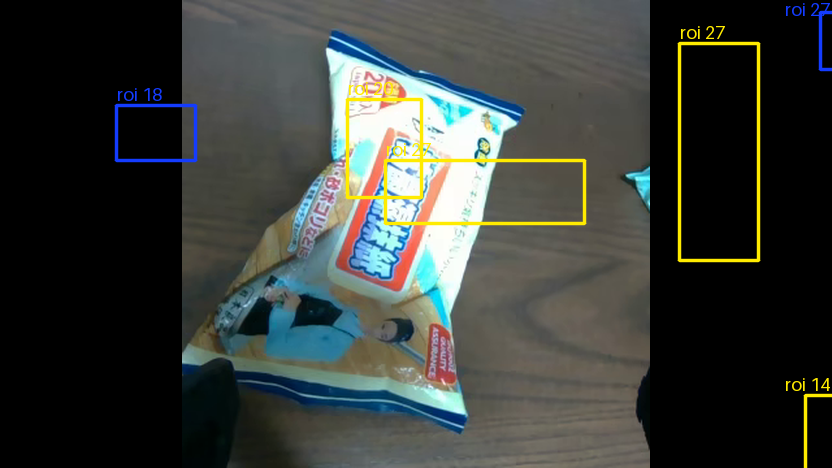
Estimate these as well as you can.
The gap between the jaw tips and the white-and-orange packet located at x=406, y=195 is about 6 in.
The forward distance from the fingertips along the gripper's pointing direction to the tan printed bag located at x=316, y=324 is 4 in.
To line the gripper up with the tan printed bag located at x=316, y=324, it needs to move 2 in to the left.
